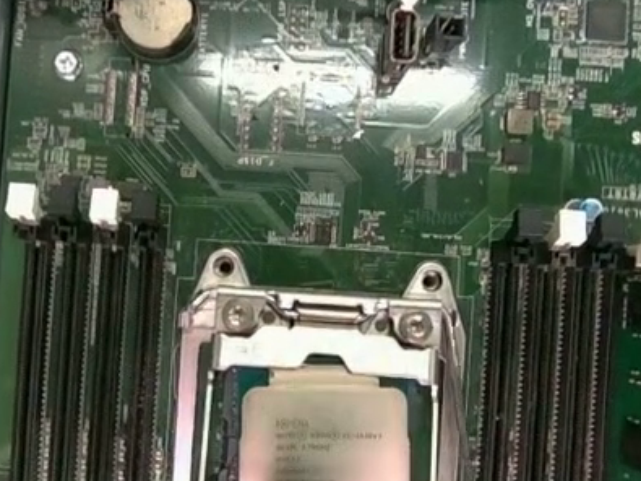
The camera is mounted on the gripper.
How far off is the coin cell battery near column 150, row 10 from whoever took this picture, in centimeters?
Around 17.0 cm.
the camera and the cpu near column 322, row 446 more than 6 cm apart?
Yes.
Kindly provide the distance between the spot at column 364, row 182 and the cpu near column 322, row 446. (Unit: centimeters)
Around 7.0 cm.
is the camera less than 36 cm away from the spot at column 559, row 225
Yes.
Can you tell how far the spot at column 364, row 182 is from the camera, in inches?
Around 7.0 in.
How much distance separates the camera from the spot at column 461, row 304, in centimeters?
Around 17.6 cm.
